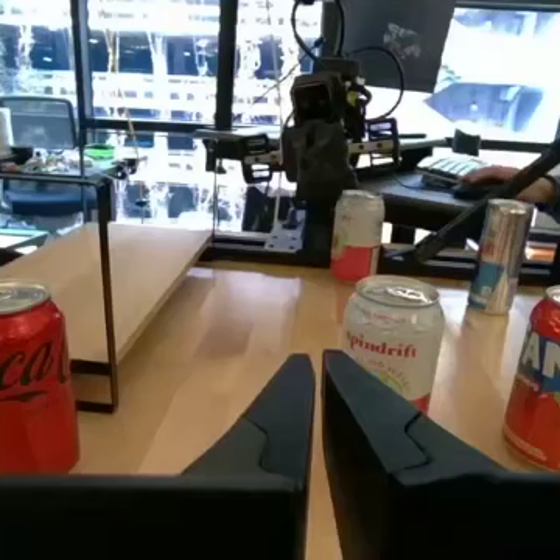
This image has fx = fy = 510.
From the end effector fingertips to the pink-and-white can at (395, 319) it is 215 millimeters.
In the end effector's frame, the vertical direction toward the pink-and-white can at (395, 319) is down.
